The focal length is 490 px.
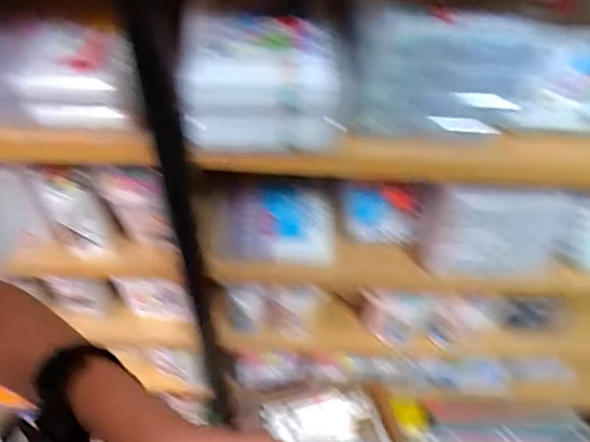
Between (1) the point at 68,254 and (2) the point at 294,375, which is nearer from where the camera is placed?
(1) the point at 68,254

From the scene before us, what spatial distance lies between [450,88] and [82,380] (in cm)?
40.3

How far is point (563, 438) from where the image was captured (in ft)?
3.78

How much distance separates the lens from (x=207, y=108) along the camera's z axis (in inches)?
17.64

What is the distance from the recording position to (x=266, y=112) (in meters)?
0.45

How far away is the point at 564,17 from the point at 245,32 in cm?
33.8

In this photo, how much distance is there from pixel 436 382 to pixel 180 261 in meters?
0.61

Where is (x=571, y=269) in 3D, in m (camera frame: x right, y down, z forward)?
(0.391, 0.070, 0.692)

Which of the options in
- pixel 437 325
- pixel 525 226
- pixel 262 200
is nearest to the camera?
pixel 525 226

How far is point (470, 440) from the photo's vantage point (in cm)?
115.6

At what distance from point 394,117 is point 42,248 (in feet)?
1.61

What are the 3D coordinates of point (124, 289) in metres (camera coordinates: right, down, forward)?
(-0.272, 0.110, 0.769)

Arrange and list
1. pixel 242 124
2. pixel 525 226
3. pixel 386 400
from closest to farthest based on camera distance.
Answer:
pixel 242 124, pixel 525 226, pixel 386 400

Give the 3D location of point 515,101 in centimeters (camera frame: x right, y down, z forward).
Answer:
(22.4, -12.1, 50.6)

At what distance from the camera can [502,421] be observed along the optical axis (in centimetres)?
117.0

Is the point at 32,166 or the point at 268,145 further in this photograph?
the point at 32,166

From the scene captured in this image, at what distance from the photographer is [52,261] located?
2.206 ft

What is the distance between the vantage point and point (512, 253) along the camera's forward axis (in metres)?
0.66

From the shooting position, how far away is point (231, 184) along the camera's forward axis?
0.69m

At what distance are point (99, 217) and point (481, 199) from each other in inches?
18.34

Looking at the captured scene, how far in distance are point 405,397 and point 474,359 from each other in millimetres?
178

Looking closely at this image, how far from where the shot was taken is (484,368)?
0.93m
